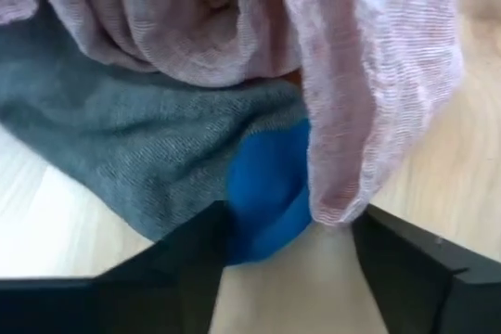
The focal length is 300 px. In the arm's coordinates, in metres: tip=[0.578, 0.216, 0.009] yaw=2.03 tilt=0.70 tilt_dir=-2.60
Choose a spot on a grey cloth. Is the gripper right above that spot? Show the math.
Grey cloth: pixel (123, 147)
Going straight down, the gripper lands at: (292, 219)
Offset right in the picture ≈ -0.058 m
Offset up in the picture ≈ 0.023 m
Picture right, in the arm's axes = (cos(yaw), sin(yaw)) = (cos(2.03), sin(2.03)) = (-0.443, 0.896)
Picture up, in the arm's axes = (-sin(yaw), cos(yaw)) = (-0.896, -0.443)
Move = offset right × picture right + offset up × picture up = -0.058 × (-0.443, 0.896) + 0.023 × (-0.896, -0.443) = (0.005, -0.062) m
Goal = tip + move = (0.578, 0.216) + (0.005, -0.062) = (0.583, 0.154) m
Distance to move = √(0.005² + (-0.062)²) = 0.062 m
Lined up (within 0.02 m)? 0.062 ≥ 0.02, so no
